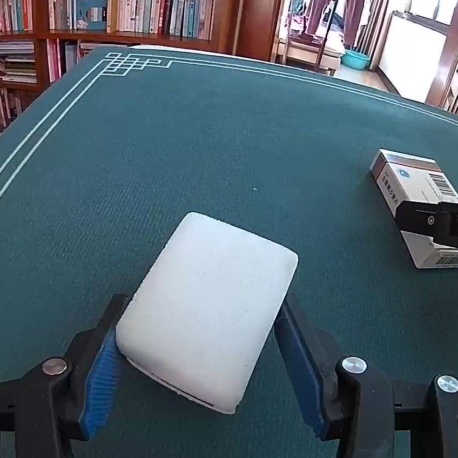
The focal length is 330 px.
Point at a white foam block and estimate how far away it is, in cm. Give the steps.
Location: (197, 323)
Edge pixels: (142, 282), (266, 335)
Apparent size = sqrt((266 - 142)^2 + (335 - 282)^2) = 135 px
Actual size: about 4.4 cm
Distance = focal length * actual size / apparent size = 330 * 4.4 / 135 = 10.8 cm
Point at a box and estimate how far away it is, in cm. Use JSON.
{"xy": [404, 177], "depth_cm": 21.0}
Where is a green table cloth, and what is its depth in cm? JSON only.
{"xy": [59, 221], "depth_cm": 17.9}
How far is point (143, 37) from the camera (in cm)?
108.7
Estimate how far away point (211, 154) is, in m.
0.236
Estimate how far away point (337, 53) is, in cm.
272.1
